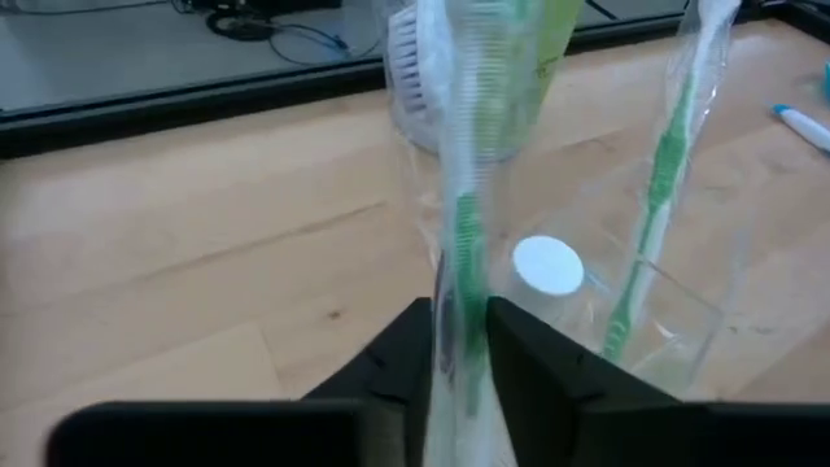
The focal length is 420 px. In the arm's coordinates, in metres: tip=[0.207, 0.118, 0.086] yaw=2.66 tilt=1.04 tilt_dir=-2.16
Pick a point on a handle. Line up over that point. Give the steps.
Handle: pixel (457, 318)
Where the gripper would land: (457, 311)
Error right in the image ≈ -0.001 m
Error up in the image ≈ -0.004 m
Image right, in the arm's axes = (cos(yaw), sin(yaw)) = (cos(2.66), sin(2.66)) = (-0.886, 0.463)
Image up, in the arm's axes = (-sin(yaw), cos(yaw)) = (-0.463, -0.886)
Move = error right * image right + error up * image up = -0.001 * (-0.886, 0.463) + (-0.004) * (-0.463, -0.886) = (0.003, 0.003) m
Target = tip + move = (0.207, 0.118) + (0.003, 0.003) = (0.210, 0.121) m
Length of the move = sqrt(0.003^2 + 0.003^2) = 0.004 m
Lined up to begin with (within 0.02 m)? 0.004 < 0.02, so yes
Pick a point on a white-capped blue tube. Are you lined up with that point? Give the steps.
White-capped blue tube: pixel (547, 265)
Where the gripper would land: (457, 311)
Error right in the image ≈ 0.030 m
Error up in the image ≈ 0.020 m
Image right, in the arm's axes = (cos(yaw), sin(yaw)) = (cos(2.66), sin(2.66)) = (-0.886, 0.463)
Image up, in the arm's axes = (-sin(yaw), cos(yaw)) = (-0.463, -0.886)
Move = error right * image right + error up * image up = 0.030 * (-0.886, 0.463) + 0.020 * (-0.463, -0.886) = (-0.036, -0.004) m
Target = tip + move = (0.207, 0.118) + (-0.036, -0.004) = (0.171, 0.114) m
Length of the move = sqrt((-0.036)^2 + (-0.004)^2) = 0.036 m
Lined up (within 0.02 m)? 0.036 >= 0.02, so no
